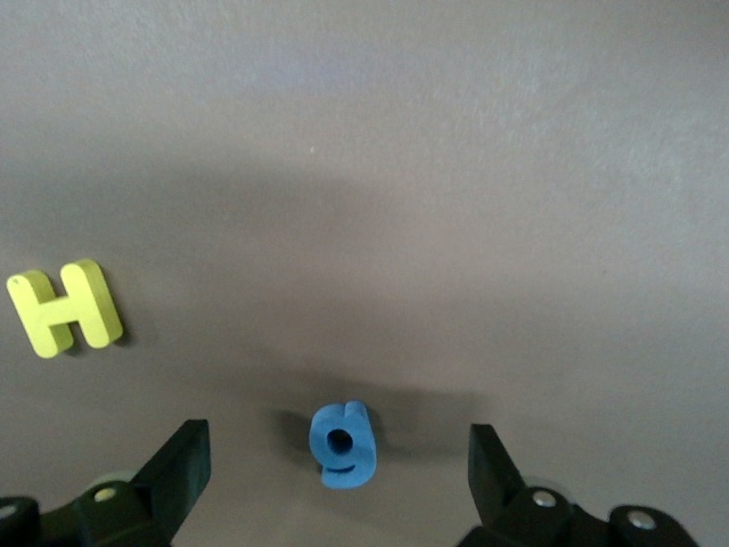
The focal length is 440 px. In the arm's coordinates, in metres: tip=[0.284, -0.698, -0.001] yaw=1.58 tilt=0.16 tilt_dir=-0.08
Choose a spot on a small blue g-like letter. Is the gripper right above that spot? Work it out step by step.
Small blue g-like letter: pixel (342, 445)
Where the gripper would land: (340, 445)
Gap right in the picture ≈ 0.000 m
Gap up in the picture ≈ -0.003 m
Picture right, in the arm's axes = (cos(yaw), sin(yaw)) = (cos(1.58), sin(1.58)) = (-0.009, 1.000)
Picture up, in the arm's axes = (-sin(yaw), cos(yaw)) = (-1.000, -0.009)
Move = gap right * picture right + gap up * picture up = 0.000 * (-0.009, 1.000) + (-0.003) * (-1.000, -0.009) = (0.003, 0.000) m
New position = tip + move = (0.284, -0.698) + (0.003, 0.000) = (0.287, -0.698) m
Distance to move = sqrt(0.003^2 + 0.000^2) = 0.003 m
Lined up (within 0.02 m)? 0.003 < 0.02, so yes
